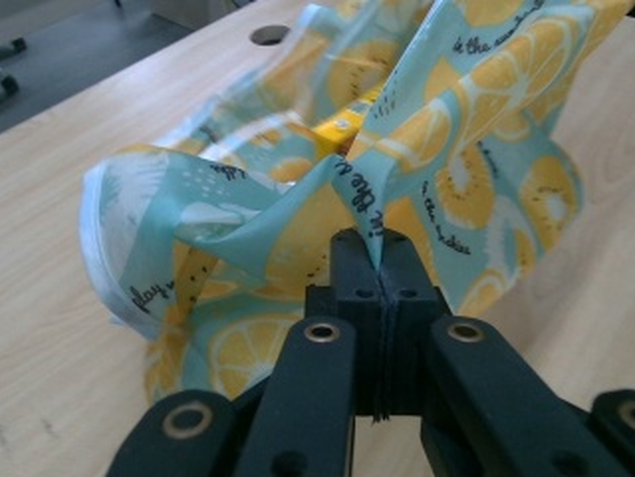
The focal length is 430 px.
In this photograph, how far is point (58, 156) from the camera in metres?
0.389

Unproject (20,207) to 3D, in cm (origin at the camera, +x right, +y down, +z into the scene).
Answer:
(-24.1, -2.5, 35.0)

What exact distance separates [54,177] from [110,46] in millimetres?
1701

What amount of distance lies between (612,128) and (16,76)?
2007 millimetres

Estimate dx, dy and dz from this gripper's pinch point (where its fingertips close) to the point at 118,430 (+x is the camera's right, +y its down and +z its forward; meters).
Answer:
(-0.119, 0.097, 0.120)

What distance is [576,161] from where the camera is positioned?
0.331 metres

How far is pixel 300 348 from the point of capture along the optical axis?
66mm

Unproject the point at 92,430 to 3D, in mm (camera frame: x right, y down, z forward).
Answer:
(-123, 105, 235)

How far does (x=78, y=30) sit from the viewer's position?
1.881 meters

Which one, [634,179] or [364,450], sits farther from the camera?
[634,179]

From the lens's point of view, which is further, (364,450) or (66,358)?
(66,358)

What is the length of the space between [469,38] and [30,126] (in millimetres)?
439

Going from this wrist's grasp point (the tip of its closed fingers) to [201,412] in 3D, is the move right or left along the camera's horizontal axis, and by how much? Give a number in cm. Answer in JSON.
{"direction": "left", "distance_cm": 2.7}

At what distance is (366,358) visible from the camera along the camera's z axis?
0.259 ft

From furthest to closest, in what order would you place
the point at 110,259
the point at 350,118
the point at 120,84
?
the point at 120,84
the point at 350,118
the point at 110,259

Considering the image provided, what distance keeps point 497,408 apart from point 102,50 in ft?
6.804

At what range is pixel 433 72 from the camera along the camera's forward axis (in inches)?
5.25

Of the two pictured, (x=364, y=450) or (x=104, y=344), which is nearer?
(x=364, y=450)

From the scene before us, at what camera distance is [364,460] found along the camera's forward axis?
213mm

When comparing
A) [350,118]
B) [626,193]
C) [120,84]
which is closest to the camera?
[350,118]

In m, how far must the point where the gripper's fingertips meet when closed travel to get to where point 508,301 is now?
0.185

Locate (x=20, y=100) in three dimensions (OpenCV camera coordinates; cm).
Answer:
(-107.7, -50.0, 156.2)

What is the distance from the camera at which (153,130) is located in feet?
1.320

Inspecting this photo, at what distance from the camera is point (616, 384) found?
22.6cm

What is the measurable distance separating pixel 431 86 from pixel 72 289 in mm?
273

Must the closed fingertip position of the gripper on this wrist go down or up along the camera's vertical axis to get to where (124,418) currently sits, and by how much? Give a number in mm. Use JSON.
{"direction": "down", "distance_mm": 92}

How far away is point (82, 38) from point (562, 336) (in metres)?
2.155
